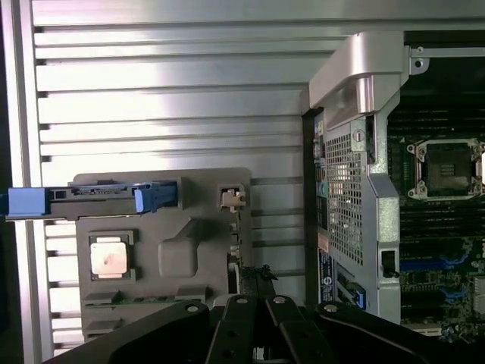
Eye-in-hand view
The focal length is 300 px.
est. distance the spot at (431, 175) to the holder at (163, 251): 330 millimeters
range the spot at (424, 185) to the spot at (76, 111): 445 millimeters
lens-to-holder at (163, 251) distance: 234 millimeters
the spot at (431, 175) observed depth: 365 millimeters
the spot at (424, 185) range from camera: 366 millimeters
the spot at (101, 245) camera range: 356 millimeters
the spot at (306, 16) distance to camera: 374 millimeters
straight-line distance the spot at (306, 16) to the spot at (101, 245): 380 millimeters
